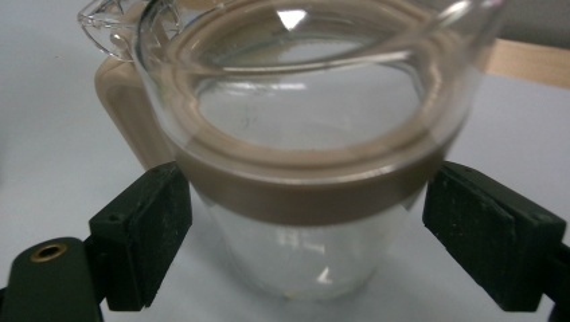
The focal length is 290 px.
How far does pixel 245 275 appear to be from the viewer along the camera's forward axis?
0.410ft

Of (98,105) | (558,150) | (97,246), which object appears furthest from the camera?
(98,105)

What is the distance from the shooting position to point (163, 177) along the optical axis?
8.4 cm

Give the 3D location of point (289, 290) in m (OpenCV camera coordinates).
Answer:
(0.003, 0.054, 0.122)

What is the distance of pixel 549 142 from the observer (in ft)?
0.50

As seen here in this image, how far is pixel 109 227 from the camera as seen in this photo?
6.4cm

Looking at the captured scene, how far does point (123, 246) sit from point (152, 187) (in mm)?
19

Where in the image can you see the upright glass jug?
(303, 134)

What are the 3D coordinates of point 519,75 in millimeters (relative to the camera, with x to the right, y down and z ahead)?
(151, -55, 185)

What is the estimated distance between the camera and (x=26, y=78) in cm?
25.3

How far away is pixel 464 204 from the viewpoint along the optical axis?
0.08m

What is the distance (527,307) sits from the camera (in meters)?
0.07

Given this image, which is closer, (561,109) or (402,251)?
(402,251)

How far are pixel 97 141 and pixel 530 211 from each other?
22.2cm

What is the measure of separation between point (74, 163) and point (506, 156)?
0.819ft

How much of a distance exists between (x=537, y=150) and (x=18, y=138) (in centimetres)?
32.3

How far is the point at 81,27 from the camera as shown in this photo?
30.6 cm

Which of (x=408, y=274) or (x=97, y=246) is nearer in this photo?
(x=97, y=246)
